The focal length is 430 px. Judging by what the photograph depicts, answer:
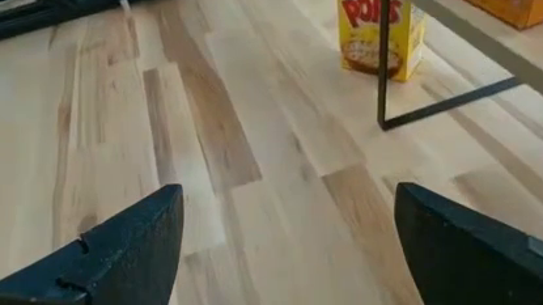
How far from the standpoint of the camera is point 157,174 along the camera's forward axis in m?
0.39

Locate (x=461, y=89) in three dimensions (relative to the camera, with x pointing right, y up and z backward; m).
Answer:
(0.182, 0.061, -0.413)

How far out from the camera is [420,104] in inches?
15.97

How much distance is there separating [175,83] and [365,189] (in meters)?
0.26

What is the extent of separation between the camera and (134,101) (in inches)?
18.75

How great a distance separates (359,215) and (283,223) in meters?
0.06

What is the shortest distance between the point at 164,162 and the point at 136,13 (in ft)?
1.15

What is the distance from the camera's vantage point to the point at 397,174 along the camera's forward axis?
0.35 meters

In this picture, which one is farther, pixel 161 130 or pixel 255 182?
pixel 161 130

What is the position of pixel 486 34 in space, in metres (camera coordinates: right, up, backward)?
(0.110, 0.061, -0.217)

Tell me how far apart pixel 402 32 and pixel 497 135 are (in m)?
0.12

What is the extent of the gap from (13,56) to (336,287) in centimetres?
57.4

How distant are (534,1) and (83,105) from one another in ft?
1.47

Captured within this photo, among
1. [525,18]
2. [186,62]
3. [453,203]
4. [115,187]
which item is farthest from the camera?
[186,62]

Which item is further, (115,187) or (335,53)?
(335,53)

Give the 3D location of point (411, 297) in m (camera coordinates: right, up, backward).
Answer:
(0.089, -0.092, -0.280)

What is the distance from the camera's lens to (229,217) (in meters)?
0.34

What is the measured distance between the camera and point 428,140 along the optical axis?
14.66 inches

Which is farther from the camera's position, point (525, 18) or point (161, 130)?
point (161, 130)

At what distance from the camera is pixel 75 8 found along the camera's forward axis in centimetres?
65.7

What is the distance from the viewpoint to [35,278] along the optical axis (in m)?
0.06

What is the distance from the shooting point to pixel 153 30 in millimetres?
593

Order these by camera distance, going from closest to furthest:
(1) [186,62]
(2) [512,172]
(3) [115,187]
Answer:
(2) [512,172] → (3) [115,187] → (1) [186,62]
